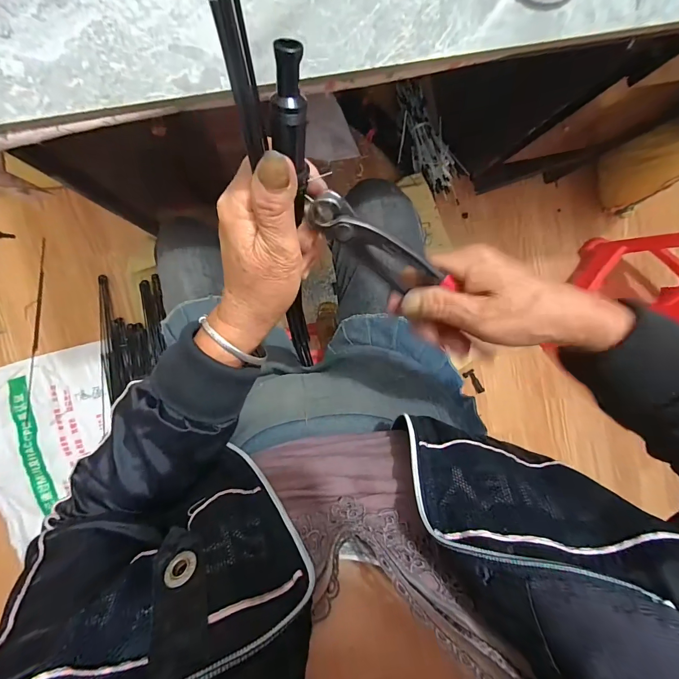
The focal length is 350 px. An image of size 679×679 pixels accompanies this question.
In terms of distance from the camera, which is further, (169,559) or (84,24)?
(84,24)

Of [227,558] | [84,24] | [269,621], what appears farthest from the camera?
[84,24]

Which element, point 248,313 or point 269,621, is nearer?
point 269,621

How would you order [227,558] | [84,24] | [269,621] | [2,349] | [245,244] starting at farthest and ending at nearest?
[2,349] → [84,24] → [245,244] → [227,558] → [269,621]

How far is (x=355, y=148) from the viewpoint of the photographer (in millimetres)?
1057

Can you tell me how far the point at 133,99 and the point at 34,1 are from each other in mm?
99

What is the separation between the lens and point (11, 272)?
1011mm

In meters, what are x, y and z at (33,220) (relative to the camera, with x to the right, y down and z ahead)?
(-0.880, -0.342, 1.010)

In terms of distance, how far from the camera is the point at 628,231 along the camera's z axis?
1.29m

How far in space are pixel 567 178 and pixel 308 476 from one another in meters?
1.33

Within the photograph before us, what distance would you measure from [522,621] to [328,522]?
0.10 m

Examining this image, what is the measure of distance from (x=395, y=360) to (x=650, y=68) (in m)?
0.56

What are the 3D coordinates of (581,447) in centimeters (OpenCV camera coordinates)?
(87.9, 39.2, 127.2)

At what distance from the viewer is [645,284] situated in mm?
1259

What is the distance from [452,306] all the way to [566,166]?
119.9 centimetres

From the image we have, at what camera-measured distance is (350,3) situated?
30.3cm

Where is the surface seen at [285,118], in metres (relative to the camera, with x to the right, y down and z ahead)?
(-0.027, -0.110, 0.175)

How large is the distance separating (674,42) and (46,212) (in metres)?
1.40

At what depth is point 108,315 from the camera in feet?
3.41

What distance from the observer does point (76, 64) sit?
0.28m

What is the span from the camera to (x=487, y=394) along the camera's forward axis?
1.24 m

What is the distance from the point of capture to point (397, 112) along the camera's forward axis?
1.04m
